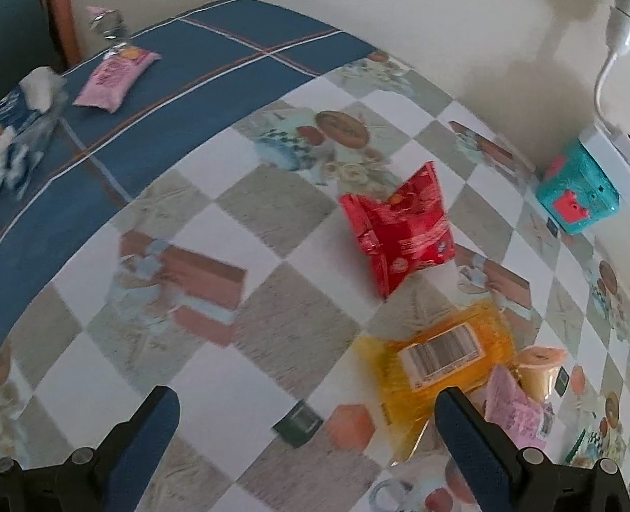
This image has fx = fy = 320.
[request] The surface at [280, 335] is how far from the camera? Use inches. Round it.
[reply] 7 inches
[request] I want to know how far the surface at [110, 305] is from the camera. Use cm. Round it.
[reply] 16 centimeters
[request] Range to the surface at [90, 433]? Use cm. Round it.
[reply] 13 centimeters
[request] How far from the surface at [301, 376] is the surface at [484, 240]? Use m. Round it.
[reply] 0.19 meters
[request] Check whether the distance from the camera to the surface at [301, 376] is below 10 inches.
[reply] yes
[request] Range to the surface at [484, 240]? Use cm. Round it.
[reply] 25 centimeters
